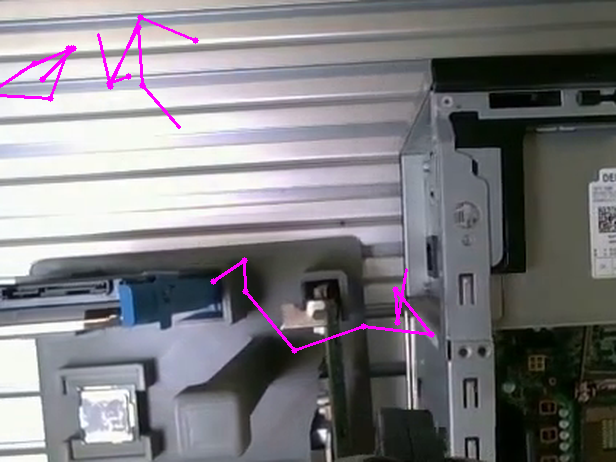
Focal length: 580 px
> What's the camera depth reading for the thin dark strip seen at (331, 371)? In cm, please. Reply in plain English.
I'd say 29.6 centimetres.
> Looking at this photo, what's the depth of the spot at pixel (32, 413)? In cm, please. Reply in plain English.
About 39.4 centimetres from the camera.
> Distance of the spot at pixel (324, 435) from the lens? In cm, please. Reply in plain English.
The depth is 30.0 centimetres.
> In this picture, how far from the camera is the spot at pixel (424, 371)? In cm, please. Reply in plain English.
It's 26.8 centimetres away.
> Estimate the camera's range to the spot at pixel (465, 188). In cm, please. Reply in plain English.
About 20.4 centimetres from the camera.
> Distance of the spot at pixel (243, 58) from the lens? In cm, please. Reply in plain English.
Around 38.7 centimetres.
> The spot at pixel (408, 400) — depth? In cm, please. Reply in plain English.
It's roughly 37.0 centimetres from the lens.
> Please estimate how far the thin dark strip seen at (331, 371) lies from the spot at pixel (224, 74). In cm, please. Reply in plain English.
It comes to 20.8 centimetres.
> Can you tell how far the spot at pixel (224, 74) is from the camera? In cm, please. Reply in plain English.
38.7 centimetres from the camera.
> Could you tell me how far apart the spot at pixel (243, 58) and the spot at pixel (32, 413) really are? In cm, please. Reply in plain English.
I get 27.4 centimetres.
